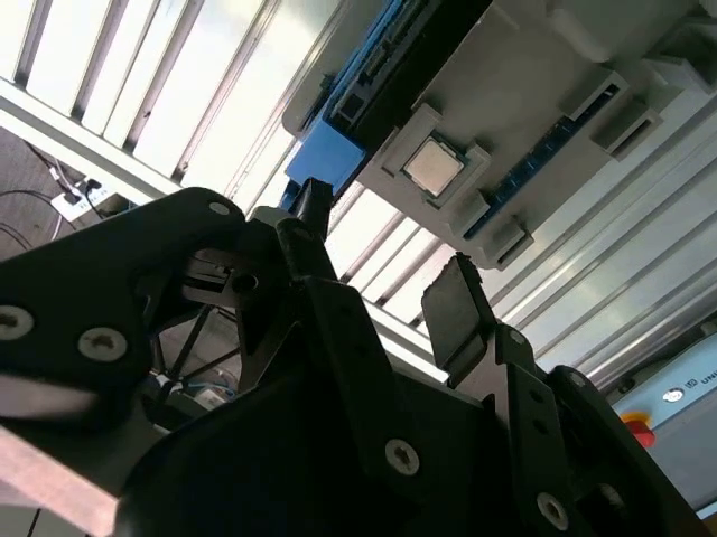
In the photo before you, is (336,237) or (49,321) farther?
(336,237)

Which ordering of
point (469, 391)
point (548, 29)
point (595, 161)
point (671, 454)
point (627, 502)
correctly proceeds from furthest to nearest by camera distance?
point (671, 454)
point (595, 161)
point (548, 29)
point (469, 391)
point (627, 502)

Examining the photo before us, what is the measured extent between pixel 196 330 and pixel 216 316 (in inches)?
5.19

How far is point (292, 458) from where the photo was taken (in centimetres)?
6.5

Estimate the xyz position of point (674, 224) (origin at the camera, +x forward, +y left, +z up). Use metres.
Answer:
(0.354, -0.256, 0.034)

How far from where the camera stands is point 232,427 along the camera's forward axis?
6.4 centimetres

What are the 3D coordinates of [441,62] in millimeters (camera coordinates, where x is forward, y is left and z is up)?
(155, -30, 72)

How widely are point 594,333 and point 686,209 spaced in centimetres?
13.3

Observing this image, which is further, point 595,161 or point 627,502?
point 595,161

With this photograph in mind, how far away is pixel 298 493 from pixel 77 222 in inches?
57.49

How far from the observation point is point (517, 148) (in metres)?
0.32

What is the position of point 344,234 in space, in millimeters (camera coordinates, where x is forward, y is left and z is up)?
(367, 10, 26)

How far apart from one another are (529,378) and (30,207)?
60.89 inches

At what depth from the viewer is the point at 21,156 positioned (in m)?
1.19

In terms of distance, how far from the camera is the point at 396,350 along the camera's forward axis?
429 millimetres

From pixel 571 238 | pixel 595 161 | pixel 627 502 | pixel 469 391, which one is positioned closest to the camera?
pixel 627 502

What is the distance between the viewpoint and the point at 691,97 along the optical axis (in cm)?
30.4

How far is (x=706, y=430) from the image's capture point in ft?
1.41

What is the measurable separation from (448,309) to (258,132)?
0.24m

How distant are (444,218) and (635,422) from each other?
273 mm

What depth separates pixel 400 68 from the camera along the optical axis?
15.6cm

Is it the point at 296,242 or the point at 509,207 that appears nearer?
the point at 296,242

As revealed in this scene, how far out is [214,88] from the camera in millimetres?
309
